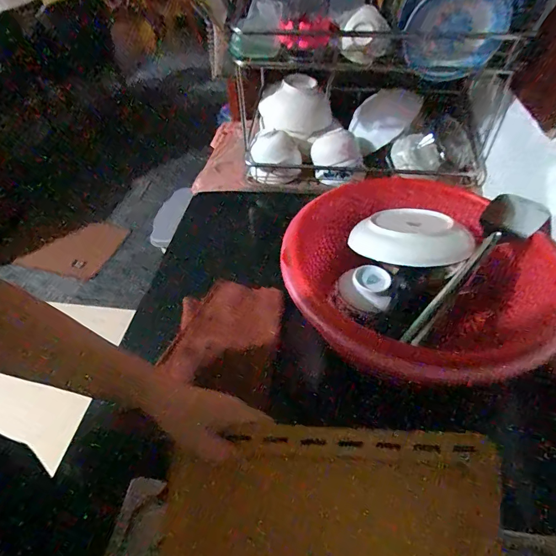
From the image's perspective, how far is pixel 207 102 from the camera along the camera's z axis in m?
1.00

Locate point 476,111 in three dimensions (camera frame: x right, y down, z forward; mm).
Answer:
(430, -360, 818)

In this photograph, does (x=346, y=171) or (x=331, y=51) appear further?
(x=346, y=171)

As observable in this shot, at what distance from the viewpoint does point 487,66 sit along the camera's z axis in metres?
0.65

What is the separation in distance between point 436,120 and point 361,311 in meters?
0.63

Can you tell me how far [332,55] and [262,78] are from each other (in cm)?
24.7

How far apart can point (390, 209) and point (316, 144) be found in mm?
303

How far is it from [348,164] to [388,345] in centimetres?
45.3

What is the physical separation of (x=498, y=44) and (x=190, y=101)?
2.356 ft

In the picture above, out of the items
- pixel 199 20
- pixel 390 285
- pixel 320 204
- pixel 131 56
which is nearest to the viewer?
pixel 390 285

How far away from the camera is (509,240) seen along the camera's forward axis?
52.3cm

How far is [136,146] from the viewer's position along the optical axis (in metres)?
1.05

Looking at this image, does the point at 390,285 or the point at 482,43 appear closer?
the point at 390,285

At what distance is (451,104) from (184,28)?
24.69 inches

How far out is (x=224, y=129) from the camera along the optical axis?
1.04 meters

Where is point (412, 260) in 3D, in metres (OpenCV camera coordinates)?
(0.183, -0.024, 0.516)

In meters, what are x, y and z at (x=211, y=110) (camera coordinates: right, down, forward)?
(-0.176, -0.443, 1.002)

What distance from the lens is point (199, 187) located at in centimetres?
85.5

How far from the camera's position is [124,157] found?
1.06 m

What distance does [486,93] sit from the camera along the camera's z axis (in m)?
0.76

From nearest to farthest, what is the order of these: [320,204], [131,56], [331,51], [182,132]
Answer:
[320,204] → [331,51] → [131,56] → [182,132]

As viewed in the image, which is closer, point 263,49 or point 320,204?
point 320,204

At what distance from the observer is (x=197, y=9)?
79.9 cm
